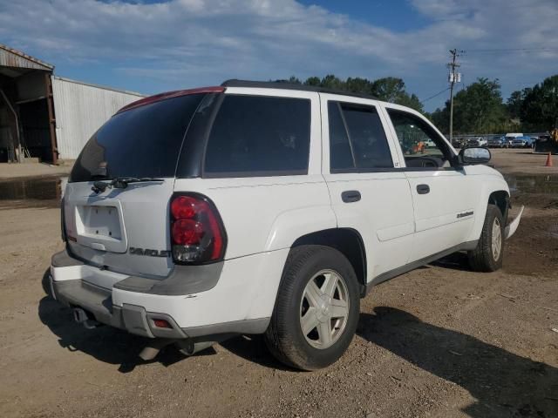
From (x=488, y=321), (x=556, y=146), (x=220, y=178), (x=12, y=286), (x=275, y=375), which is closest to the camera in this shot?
(x=220, y=178)

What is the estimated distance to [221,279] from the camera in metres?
2.50

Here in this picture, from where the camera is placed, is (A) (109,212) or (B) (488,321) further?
(B) (488,321)

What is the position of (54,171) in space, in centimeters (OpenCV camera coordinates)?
(-1232, -208, 2531)

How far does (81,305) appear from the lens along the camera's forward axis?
2852 mm

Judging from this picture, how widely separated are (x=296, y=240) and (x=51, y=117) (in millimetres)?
27296

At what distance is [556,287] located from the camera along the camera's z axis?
15.8 feet

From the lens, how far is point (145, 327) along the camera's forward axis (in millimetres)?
2482

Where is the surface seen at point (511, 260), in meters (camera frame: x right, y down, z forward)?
(3.01, 0.67, 5.97)

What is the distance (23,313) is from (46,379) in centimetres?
145

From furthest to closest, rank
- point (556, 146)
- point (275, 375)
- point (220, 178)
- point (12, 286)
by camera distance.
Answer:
point (556, 146)
point (12, 286)
point (275, 375)
point (220, 178)

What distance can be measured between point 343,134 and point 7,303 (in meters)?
3.68

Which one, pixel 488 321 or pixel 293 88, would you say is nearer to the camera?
pixel 293 88

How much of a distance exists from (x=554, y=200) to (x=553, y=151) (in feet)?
96.2

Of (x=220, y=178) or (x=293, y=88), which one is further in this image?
(x=293, y=88)

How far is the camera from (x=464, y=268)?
560 centimetres

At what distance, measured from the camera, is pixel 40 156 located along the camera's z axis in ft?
102

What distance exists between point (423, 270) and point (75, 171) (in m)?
4.05

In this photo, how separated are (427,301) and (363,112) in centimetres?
196

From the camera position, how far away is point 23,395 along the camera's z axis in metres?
2.95

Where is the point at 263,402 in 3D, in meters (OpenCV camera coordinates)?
(-0.09, 1.17, 2.79)

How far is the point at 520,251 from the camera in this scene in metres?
6.47

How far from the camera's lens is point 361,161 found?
11.9ft
